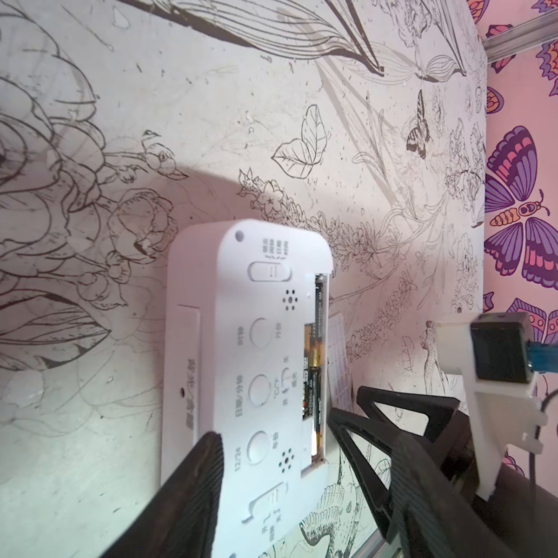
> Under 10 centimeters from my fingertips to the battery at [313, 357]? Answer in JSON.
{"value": true}
